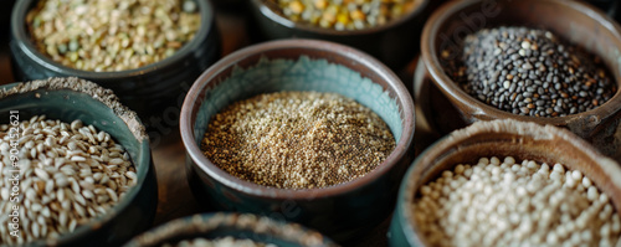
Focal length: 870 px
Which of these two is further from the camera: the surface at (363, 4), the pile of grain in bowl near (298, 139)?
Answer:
That would be the surface at (363, 4).
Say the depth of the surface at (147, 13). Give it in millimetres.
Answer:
I'd estimate 438 millimetres.
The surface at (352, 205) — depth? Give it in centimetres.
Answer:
Maybe 35 centimetres.
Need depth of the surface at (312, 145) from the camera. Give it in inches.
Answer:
14 inches.
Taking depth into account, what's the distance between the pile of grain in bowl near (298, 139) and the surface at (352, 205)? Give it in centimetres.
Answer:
Somewhere around 4 centimetres.
